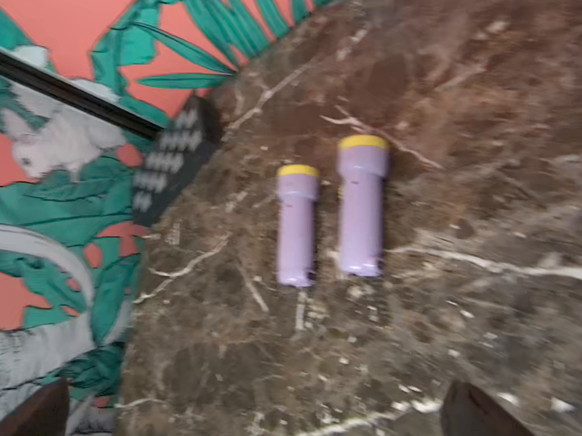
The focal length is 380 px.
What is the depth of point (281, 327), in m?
0.421
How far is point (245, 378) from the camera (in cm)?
43.9
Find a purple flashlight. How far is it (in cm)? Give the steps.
Pixel: (362, 151)
Edges: (341, 205), (382, 205)
Span in pixels = 382 - 341 = 41 px
Physical span ≈ 3.7 cm
Depth = focal length × physical span / span in pixels = 380 × 3.7 / 41 = 34.3 cm
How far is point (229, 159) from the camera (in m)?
0.601
